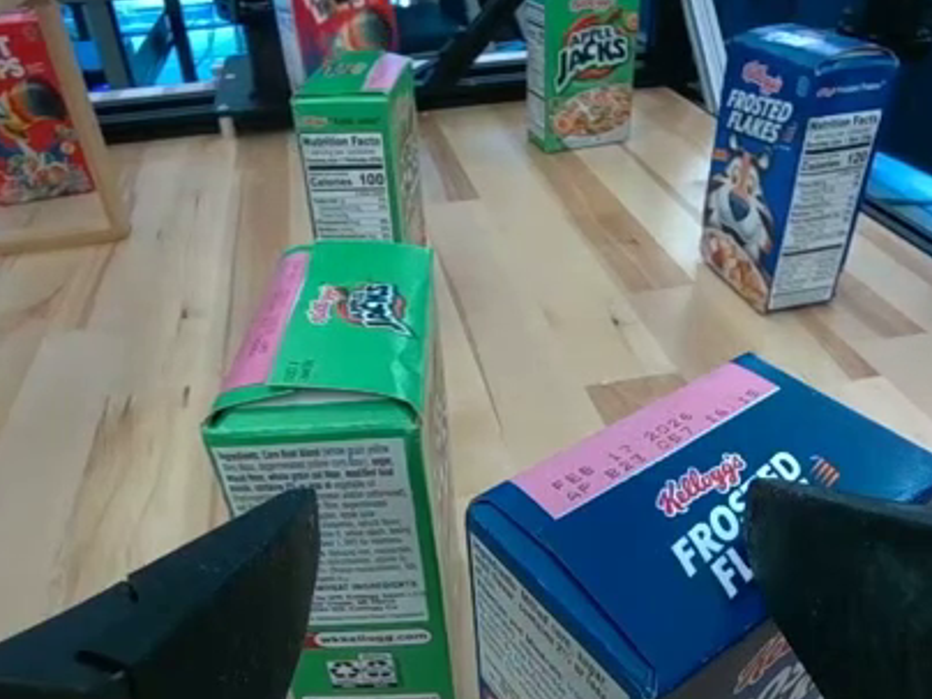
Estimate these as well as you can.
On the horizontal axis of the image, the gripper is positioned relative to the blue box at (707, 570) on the left.
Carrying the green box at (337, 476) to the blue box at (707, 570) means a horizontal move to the right in the frame.
